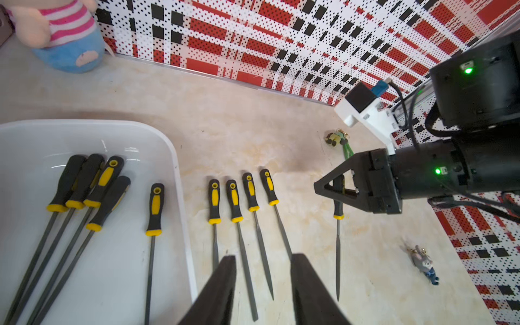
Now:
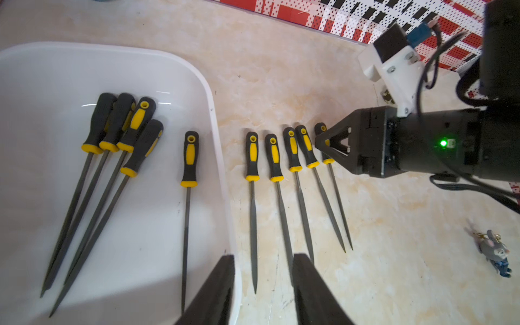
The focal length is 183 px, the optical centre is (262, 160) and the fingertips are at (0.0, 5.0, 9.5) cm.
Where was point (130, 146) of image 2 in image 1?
[97, 202]
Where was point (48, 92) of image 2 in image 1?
[16, 159]
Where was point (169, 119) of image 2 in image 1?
[136, 173]
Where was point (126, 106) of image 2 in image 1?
[95, 165]
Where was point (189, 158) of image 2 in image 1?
[155, 209]
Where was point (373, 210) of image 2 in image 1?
[324, 238]
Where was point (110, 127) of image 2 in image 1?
[77, 186]
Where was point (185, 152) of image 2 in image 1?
[150, 203]
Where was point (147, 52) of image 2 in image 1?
[118, 121]
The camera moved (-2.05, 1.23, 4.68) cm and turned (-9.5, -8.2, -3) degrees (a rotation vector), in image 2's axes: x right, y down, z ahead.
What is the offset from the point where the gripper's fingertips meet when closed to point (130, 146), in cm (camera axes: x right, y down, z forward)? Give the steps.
Same point in image 1: (97, 202)
Lens distortion: small, but non-square pixels can throw off triangulation
Estimated depth ≈ 19.0 cm
Right of the camera = (x - centre x) · depth / focal length = (130 - 262) · 19.0 / 183 = -13.7 cm
Down from the camera = (y - centre y) · depth / focal length = (146 - 160) · 19.0 / 183 = -1.5 cm
From the fingertips = (right, down, depth) - fingertips = (-13.7, -1.5, 19.0) - (0.0, 5.0, 9.5) = (-13.7, -6.5, 9.5) cm
Would closing now pinch that exact spot? no
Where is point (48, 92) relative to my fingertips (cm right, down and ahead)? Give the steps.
Same point in image 1: (16, 159)
Lens distortion: small
Without the rotation = (16, 159) rotated by (9.5, 8.2, 3) degrees = (76, 120)
Disparity in x = 76 - 48 = 28 px
Pixels from centre = 76 - 262 = -186 px
Depth = (focal length · move right - pixels from centre · move ahead) / disparity = (183 · (-2.05) - (-186) · 4.68) / 28 = (-375.15 - (-870.48)) / 28 = 495.33 / 28 = 17.7 cm
Right of the camera ≈ -20.9 cm
Down from the camera ≈ -6.2 cm
From the fingertips = (right, down, depth) - fingertips = (-20.9, -6.2, 17.7) - (0.0, 5.0, 9.5) = (-20.9, -11.2, 8.2) cm
Would closing now pinch that exact spot? no
